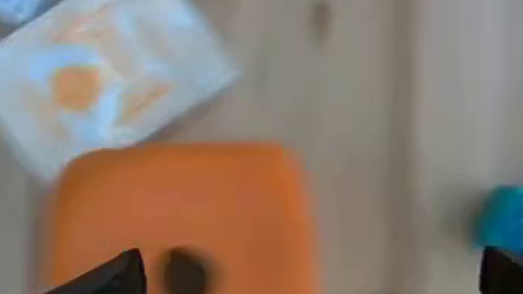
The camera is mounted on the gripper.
If someone crossed the white-orange card pack over to the gripper's opposite side, would it move right or left as seen by the camera?
right

Moving sideways, through which edge could the white-orange card pack leave the frame after the shorter trip: left or right?
left

